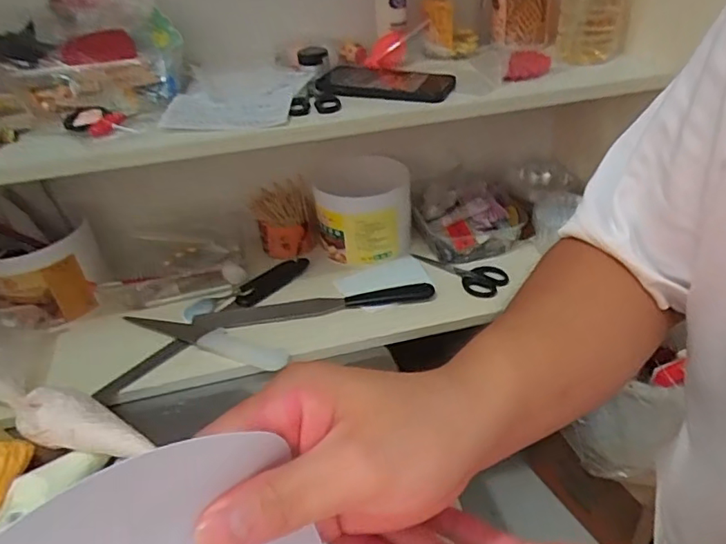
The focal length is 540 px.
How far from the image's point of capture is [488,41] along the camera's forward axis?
73.2 cm

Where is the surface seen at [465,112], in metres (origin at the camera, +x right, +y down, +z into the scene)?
(0.114, -0.177, 0.589)

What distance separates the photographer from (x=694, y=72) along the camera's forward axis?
250 mm

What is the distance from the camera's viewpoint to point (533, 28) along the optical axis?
72.5cm

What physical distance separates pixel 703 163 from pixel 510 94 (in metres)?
0.39

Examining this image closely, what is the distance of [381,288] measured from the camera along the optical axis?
728 mm

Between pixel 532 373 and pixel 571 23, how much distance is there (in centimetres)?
58.3

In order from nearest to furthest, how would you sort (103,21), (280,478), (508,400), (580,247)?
(280,478) < (508,400) < (580,247) < (103,21)

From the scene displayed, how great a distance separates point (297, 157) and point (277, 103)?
186mm

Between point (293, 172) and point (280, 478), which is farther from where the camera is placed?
point (293, 172)

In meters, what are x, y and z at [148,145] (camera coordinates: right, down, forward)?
(-0.210, -0.124, 0.536)

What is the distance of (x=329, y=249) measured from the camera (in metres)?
0.81

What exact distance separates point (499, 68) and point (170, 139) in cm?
40.2

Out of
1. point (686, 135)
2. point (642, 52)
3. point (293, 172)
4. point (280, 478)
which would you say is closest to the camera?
point (280, 478)

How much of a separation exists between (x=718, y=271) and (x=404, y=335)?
450mm

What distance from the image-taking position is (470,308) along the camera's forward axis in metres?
0.71

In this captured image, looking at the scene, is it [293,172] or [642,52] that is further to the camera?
[293,172]

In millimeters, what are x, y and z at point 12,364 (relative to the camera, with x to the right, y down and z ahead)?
(-383, 101, 606)

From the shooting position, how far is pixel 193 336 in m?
0.69

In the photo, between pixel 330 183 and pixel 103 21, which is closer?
pixel 103 21

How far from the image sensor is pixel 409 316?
0.70 meters

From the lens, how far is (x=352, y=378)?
20.0 centimetres

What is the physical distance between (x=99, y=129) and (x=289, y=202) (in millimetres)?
335
